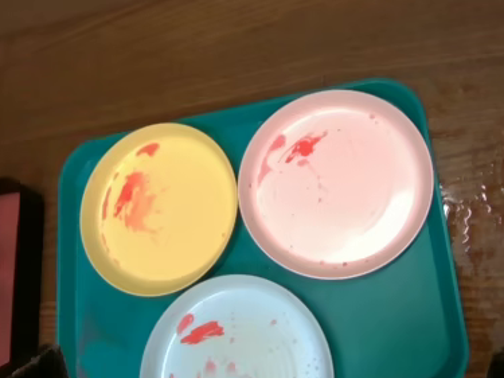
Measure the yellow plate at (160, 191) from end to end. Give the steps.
Physical size ≈ 18.6 cm
Endpoints: (131, 292), (186, 126)
Size in the image = √((186 - 131)² + (292 - 126)²) = 175 px
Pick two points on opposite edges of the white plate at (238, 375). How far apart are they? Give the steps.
Physical size ≈ 18.4 cm
Endpoints: (141, 363), (331, 363)
Size in the image = 331 - 141 = 190 px
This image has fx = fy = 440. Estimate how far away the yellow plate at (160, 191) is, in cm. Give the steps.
Distance = focal length · physical size / size in the image = 440 · 18.6 / 175 = 46.8 cm
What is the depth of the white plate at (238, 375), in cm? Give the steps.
Distance = focal length · physical size / size in the image = 440 · 18.4 / 190 = 42.6 cm
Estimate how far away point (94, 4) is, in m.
0.57
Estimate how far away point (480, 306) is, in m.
0.38
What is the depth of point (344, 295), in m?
0.41
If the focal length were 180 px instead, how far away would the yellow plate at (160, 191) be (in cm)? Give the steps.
Distance = focal length · physical size / size in the image = 180 · 18.6 / 175 = 19.1 cm
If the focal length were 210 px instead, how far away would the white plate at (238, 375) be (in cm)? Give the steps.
Distance = focal length · physical size / size in the image = 210 · 18.4 / 190 = 20.3 cm
